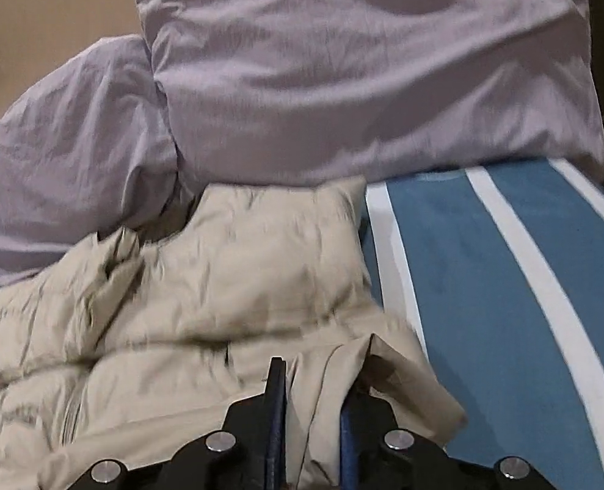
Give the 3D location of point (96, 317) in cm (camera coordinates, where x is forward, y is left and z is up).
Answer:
(28.0, 17.6, -5.8)

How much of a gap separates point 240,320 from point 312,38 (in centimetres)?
32.0

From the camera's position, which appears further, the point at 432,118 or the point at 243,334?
the point at 432,118

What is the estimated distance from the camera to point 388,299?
12.53 inches

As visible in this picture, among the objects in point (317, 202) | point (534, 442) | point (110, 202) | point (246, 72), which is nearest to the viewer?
point (534, 442)

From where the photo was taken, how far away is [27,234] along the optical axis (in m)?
0.506

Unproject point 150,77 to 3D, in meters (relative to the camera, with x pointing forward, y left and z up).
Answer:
(0.466, 0.216, 0.244)

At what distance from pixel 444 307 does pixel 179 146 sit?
0.394 m

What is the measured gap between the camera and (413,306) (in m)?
0.304

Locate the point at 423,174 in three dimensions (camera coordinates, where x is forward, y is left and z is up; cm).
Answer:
(43.9, -14.9, 9.0)

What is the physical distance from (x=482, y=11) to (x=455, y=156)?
199 mm

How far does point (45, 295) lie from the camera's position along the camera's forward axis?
314 mm

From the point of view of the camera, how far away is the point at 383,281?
0.335 metres

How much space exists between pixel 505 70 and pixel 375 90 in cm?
18.0

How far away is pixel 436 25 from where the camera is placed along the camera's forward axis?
37.3 centimetres

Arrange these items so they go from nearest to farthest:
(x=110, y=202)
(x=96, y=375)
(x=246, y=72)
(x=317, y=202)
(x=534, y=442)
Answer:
1. (x=534, y=442)
2. (x=96, y=375)
3. (x=317, y=202)
4. (x=246, y=72)
5. (x=110, y=202)

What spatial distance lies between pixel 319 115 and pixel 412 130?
0.371 feet

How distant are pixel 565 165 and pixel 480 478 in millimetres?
460

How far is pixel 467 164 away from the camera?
0.426m

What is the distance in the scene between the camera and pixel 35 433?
0.716ft

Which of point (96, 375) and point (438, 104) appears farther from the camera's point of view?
point (438, 104)

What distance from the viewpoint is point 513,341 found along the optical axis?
0.248 metres

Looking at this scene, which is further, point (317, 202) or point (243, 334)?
point (317, 202)
